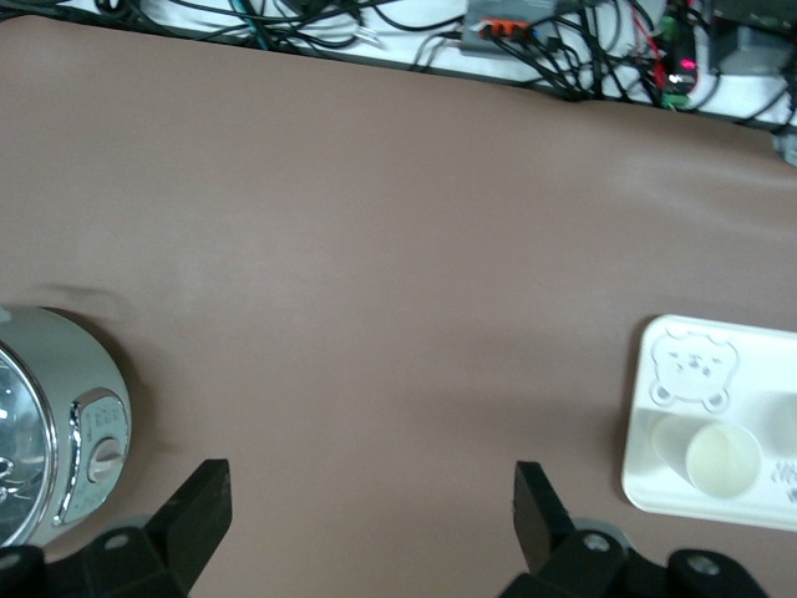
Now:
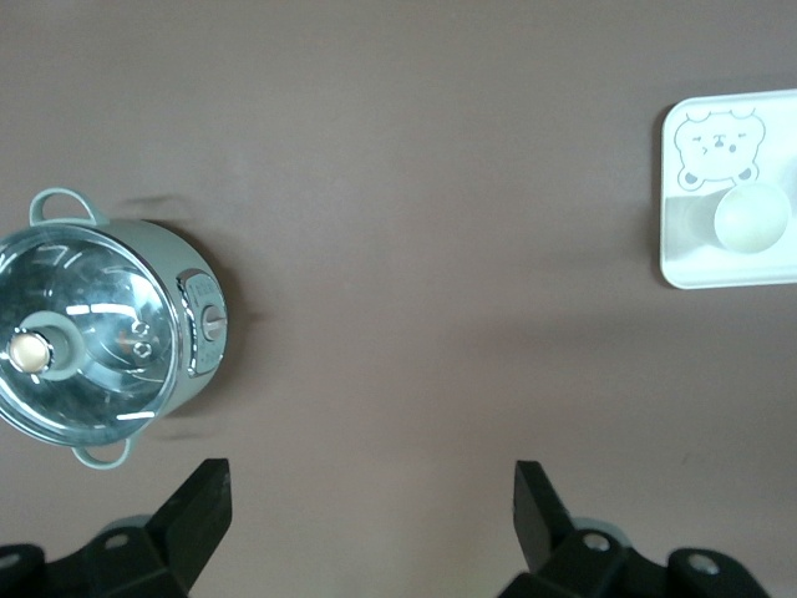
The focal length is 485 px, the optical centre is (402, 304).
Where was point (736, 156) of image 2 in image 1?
[709, 380]
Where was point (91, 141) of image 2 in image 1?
[28, 211]
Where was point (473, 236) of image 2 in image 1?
[430, 407]
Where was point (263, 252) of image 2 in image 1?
[192, 375]
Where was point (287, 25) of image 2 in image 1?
[279, 147]
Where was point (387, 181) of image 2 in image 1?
[350, 328]
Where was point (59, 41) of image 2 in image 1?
[26, 103]
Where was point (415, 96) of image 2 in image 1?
[397, 248]
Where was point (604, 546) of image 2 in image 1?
on the gripper
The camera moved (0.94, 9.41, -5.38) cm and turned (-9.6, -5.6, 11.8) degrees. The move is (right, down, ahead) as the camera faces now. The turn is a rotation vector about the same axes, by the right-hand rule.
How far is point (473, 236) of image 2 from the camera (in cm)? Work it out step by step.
Same point in image 1: (430, 407)
Lens distortion: small
Without the rotation = (430, 407) rotated by (9.6, 5.6, -11.8) degrees = (489, 313)
Parallax in y = 313 - 236 = 77 px
Pixels from centre = 313 - 304 = 9 px
Depth = (focal length * move down - pixels from centre * move ahead) / parallax = (485 * 9.41 - 9 * (-5.38)) / 77 = (4563.85 - (-48.42)) / 77 = 4612.27 / 77 = 59.9 cm
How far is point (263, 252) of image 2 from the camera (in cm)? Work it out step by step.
Same point in image 1: (192, 375)
Lens distortion: small
Without the rotation = (192, 375) rotated by (9.6, 5.6, -11.8) degrees = (259, 327)
Parallax in y = 327 - 252 = 75 px
Pixels from centre = 327 - 304 = 23 px
Depth = (focal length * move down - pixels from centre * move ahead) / parallax = (485 * 9.41 - 23 * (-5.38)) / 75 = (4563.85 - (-123.74)) / 75 = 4687.59 / 75 = 62.5 cm
